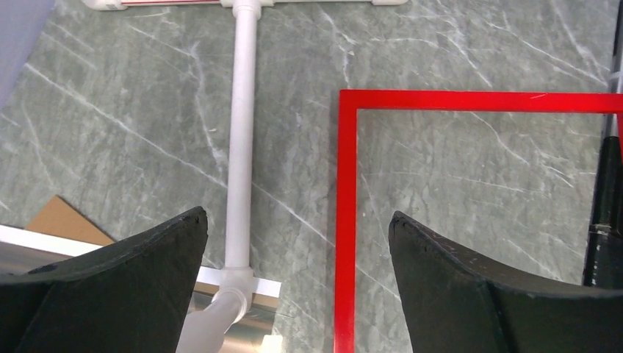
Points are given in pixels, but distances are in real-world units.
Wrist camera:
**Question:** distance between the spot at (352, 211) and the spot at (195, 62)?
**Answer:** 0.265 meters

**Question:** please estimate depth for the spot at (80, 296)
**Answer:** 0.067 meters

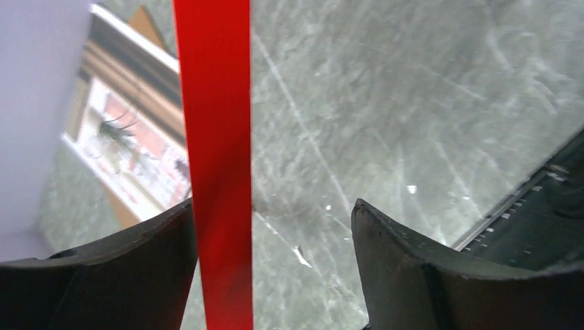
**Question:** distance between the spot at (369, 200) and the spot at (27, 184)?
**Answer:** 0.787 meters

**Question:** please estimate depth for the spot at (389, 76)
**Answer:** 0.340 meters

